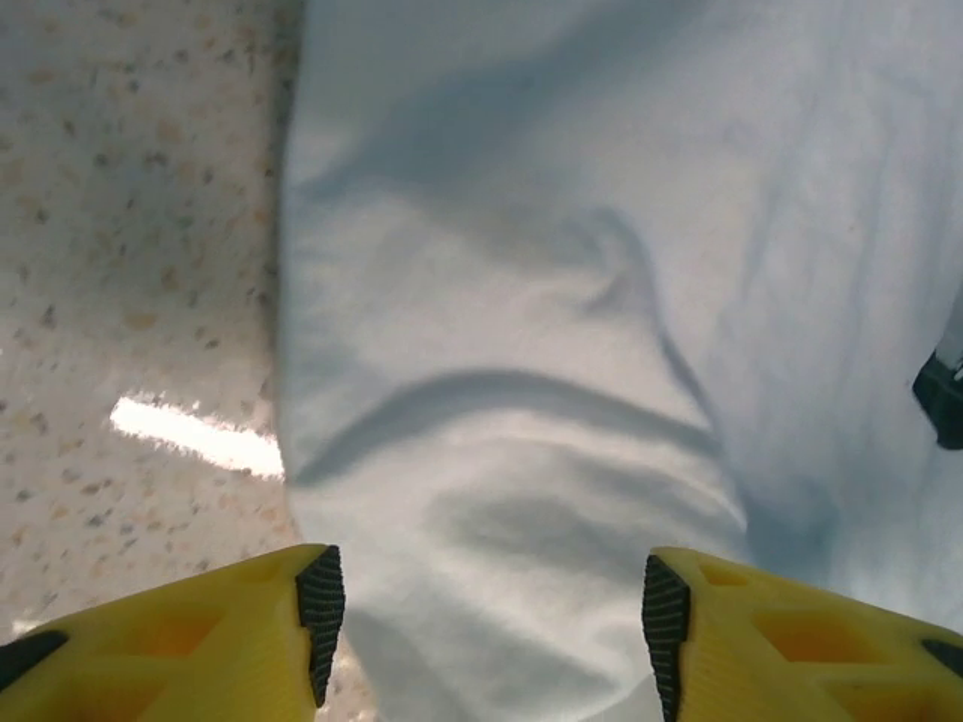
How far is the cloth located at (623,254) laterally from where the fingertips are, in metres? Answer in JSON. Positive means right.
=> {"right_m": 0.032}
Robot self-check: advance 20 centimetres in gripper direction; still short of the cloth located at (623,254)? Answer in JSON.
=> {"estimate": false}
